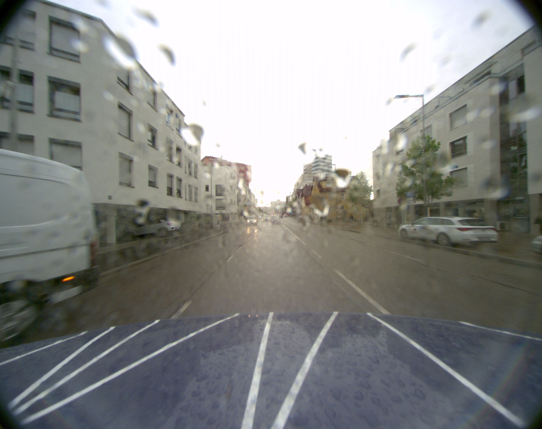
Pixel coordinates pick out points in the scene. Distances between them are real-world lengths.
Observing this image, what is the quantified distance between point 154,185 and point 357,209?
39.7 metres

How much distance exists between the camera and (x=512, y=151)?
15.3 meters

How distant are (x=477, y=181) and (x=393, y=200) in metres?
11.9

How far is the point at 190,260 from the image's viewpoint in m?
7.44

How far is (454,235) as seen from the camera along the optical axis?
8761 mm

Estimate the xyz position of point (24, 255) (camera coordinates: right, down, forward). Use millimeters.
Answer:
(-3168, 493, 2439)

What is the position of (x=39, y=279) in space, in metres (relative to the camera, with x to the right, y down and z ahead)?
(-3.14, 0.85, 2.57)

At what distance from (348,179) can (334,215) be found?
28.6 ft

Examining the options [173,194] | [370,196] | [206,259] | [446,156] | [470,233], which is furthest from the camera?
[370,196]

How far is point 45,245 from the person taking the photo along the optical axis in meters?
2.62

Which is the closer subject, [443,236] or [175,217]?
[443,236]

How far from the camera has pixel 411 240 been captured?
11840mm

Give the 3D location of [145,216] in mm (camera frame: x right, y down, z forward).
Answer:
(-12229, -19, 18310)

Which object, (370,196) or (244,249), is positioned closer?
(244,249)

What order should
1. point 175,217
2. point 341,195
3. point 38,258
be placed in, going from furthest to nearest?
point 341,195, point 175,217, point 38,258

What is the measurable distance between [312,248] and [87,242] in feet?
25.7

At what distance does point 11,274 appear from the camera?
92.3 inches

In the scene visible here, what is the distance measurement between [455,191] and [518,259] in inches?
628

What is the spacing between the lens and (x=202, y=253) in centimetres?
880

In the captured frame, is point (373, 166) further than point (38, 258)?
Yes

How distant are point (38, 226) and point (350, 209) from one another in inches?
1757

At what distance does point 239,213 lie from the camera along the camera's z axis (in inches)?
1892

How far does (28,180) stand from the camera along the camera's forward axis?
2556 millimetres
